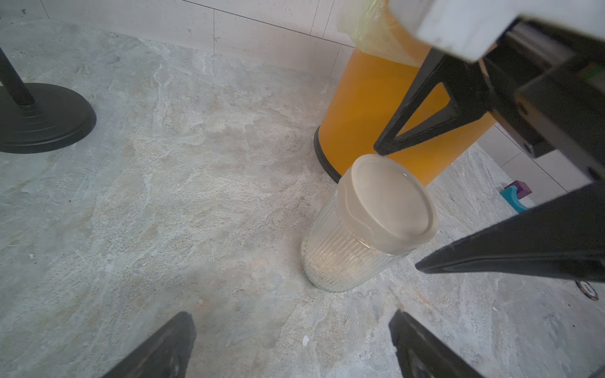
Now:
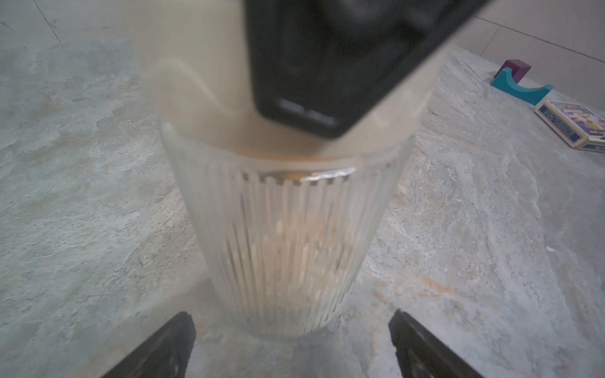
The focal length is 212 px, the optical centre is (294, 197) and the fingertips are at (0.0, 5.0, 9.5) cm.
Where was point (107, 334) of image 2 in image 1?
[259, 250]
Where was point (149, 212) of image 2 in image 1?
[276, 196]
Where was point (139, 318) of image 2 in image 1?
[273, 249]
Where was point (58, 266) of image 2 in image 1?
[233, 207]
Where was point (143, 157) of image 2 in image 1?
[272, 160]
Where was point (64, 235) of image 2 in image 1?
[234, 191]
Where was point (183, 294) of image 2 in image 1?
[293, 246]
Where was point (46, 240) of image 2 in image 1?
[226, 190]
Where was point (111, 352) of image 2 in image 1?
[261, 259]
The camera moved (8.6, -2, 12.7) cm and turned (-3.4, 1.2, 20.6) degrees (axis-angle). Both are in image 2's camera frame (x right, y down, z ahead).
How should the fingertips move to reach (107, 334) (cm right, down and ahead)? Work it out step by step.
Same point in image 1: (259, 250)
Lens distortion: small
With the camera's turn undone = (259, 250) rotated by (3.4, -1.2, -20.6) degrees = (274, 247)
Shift in x = 274 − 107 = 167 px
Pixels from centre = 274 − 294 = -20 px
Depth = (focal length × move right − pixels from centre × move ahead) / shift = (212 × 8.6 − (-20) × 12.7) / 167 = (1823.2 − (-254)) / 167 = 2077.2 / 167 = 12.4 cm
Right of the camera ≈ -11.0 cm
Down from the camera ≈ 7.5 cm
Offset = (right, down, depth) − fingertips = (-11.0, 7.5, 12.4) − (0.0, 5.0, 9.5) = (-11.0, 2.5, 2.9) cm
Between the fingers? no
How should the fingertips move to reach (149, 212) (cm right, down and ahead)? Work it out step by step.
Same point in image 1: (276, 196)
Lens distortion: small
With the camera's turn undone = (276, 196) rotated by (3.4, -1.2, -20.6) degrees = (270, 191)
Shift in x = 270 − 149 = 121 px
Pixels from centre = 270 − 294 = -24 px
Depth = (focal length × move right − pixels from centre × move ahead) / shift = (212 × 8.6 − (-24) × 12.7) / 121 = (1823.2 − (-304.8)) / 121 = 2128 / 121 = 17.6 cm
Right of the camera = (x − centre x) × depth / focal length = (149 − 294) × 17.6 / 212 = -12.0 cm
Down from the camera = (y − centre y) × depth / focal length = (212 − 197) × 17.6 / 212 = 1.2 cm
Offset = (right, down, depth) − fingertips = (-12.0, 1.2, 17.6) − (0.0, 5.0, 9.5) = (-12.0, -3.8, 8.1) cm
Between the fingers? no
